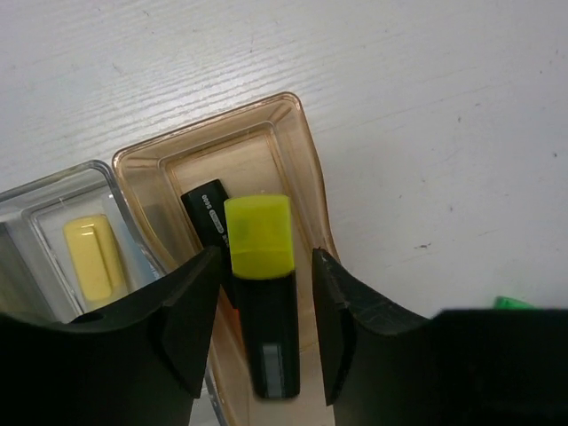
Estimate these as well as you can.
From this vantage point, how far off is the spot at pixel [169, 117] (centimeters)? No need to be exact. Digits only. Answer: 20
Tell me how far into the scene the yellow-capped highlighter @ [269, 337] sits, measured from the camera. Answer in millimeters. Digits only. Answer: 156
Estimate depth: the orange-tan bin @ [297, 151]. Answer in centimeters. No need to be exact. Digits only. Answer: 21
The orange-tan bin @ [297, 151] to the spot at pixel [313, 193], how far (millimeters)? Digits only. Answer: 28
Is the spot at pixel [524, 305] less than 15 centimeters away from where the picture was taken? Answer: no
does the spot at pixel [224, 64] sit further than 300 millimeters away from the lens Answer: no
